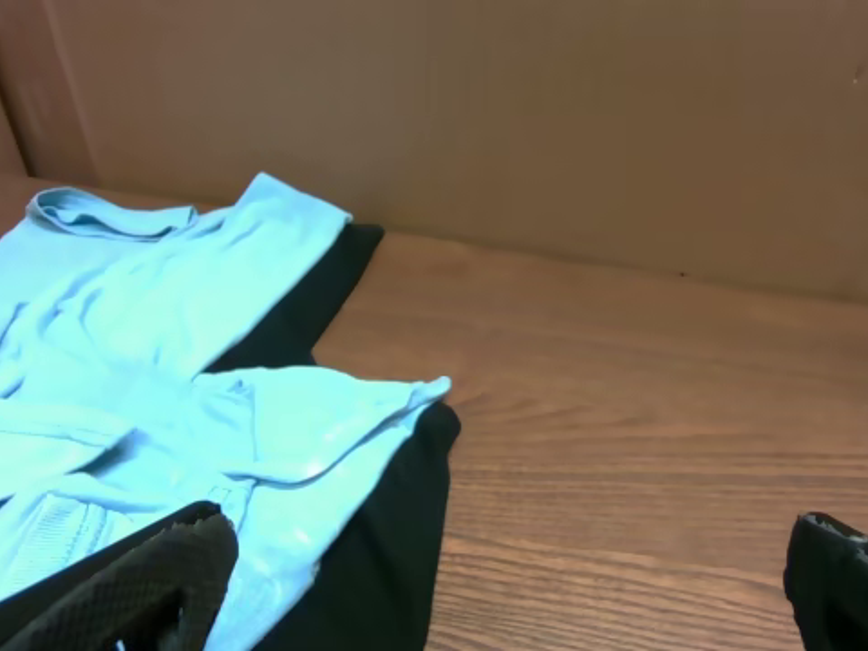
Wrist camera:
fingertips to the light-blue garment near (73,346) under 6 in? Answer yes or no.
No
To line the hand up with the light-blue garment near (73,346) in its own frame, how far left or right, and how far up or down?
Left by 10.5 in, down by 3.7 in
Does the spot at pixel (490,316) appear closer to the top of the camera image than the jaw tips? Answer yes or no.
Yes
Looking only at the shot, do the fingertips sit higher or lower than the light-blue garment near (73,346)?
Lower
